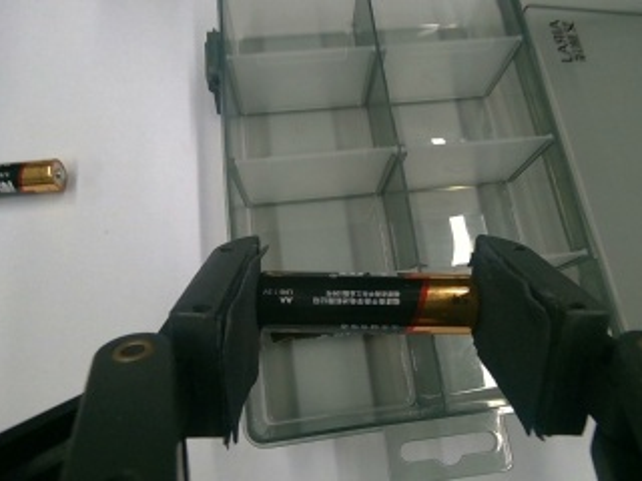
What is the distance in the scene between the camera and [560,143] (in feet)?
0.557

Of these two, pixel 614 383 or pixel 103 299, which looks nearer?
pixel 614 383

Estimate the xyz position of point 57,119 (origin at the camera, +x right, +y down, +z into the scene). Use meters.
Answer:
(-0.128, -0.059, 0.213)

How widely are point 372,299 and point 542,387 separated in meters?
0.032

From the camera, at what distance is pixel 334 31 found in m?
0.233

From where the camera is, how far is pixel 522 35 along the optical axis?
0.184 m

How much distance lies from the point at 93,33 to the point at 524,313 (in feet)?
0.820

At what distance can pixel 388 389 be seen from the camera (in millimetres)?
181

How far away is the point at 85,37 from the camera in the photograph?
227 mm

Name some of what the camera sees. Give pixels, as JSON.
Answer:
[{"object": "grey see-through compartment box", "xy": [404, 181]}]

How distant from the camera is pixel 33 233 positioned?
0.196 m

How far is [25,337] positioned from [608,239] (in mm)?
263

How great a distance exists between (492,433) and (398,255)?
78 millimetres

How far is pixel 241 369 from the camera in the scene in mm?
76

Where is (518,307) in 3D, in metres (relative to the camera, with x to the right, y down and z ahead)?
(0.033, 0.011, 0.073)

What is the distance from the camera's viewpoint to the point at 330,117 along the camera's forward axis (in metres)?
0.217

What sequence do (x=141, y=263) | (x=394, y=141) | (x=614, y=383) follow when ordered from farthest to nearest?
(x=141, y=263) > (x=394, y=141) > (x=614, y=383)

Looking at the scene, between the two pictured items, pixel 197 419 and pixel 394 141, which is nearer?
pixel 197 419
